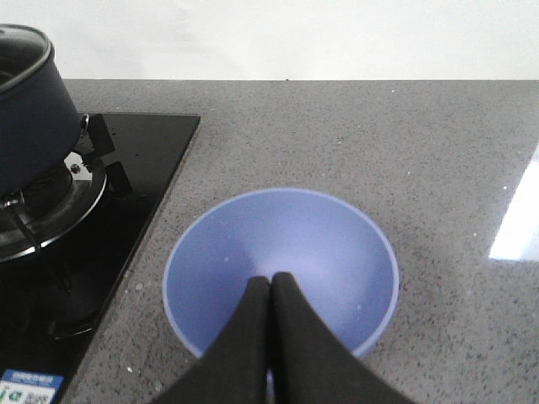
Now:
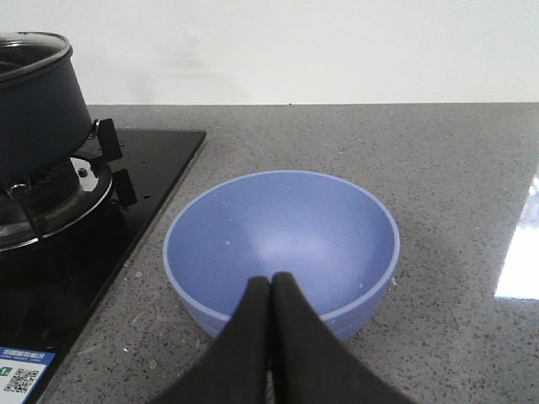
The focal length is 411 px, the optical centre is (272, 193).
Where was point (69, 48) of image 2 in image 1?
[51, 48]
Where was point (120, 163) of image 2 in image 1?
[113, 156]
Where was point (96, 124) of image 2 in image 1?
[85, 120]
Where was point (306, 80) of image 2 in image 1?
[304, 55]
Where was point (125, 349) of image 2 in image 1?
[130, 369]
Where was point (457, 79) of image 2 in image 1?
[462, 55]
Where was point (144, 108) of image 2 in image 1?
[134, 85]
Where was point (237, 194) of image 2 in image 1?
[236, 212]
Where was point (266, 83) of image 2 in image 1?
[262, 59]
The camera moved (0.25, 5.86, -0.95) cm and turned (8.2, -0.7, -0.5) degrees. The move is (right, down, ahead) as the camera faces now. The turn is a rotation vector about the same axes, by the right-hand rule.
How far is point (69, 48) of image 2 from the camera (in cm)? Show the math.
In image 1: (51, 48)
Lens distortion: small
With the camera's turn undone = (51, 48) rotated by (-8.2, 0.7, 0.5) degrees = (67, 110)
Parallax in y = 110 - 48 = 62 px
Pixels from centre = 110 - 193 = -83 px
Depth = (focal length · move down - pixels from centre · move ahead) / parallax = (411 · 5.86 - (-83) · (-0.95)) / 62 = (2408.46 - 78.85) / 62 = 2329.61 / 62 = 37.6 cm
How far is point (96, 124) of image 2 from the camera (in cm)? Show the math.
In image 1: (85, 120)
Lens distortion: small
With the camera's turn undone = (85, 120) rotated by (-8.2, 0.7, 0.5) degrees = (94, 178)
Parallax in y = 178 - 124 = 54 px
Pixels from centre = 178 - 193 = -15 px
Depth = (focal length · move down - pixels from centre · move ahead) / parallax = (411 · 5.86 - (-15) · (-0.95)) / 54 = (2408.46 - 14.25) / 54 = 2394.21 / 54 = 44.3 cm
